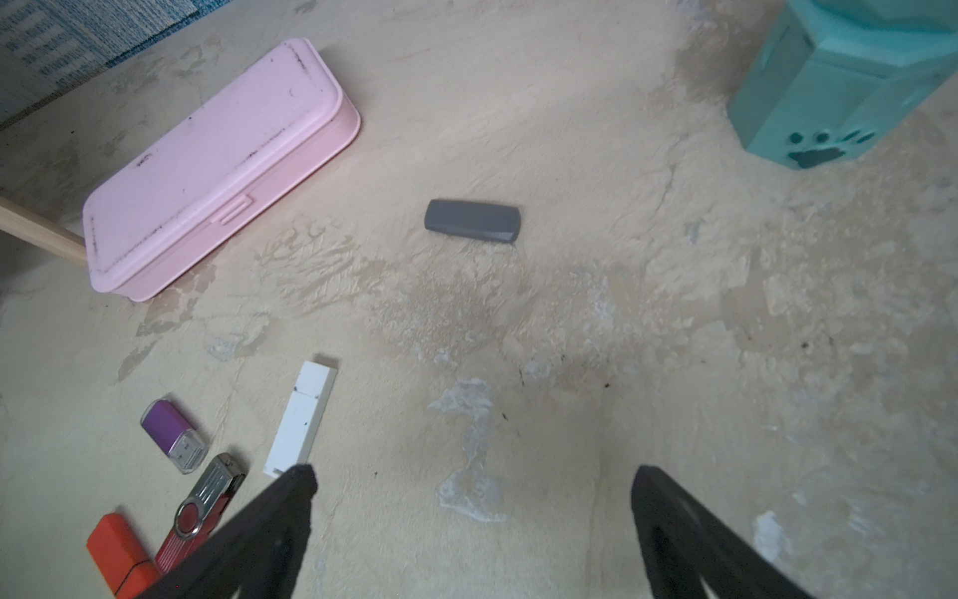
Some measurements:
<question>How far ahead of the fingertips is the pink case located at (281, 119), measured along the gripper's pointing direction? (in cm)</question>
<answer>17.9cm</answer>
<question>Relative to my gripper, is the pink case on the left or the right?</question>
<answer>Left</answer>
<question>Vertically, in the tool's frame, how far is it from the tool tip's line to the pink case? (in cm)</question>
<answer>Up 8.7cm</answer>
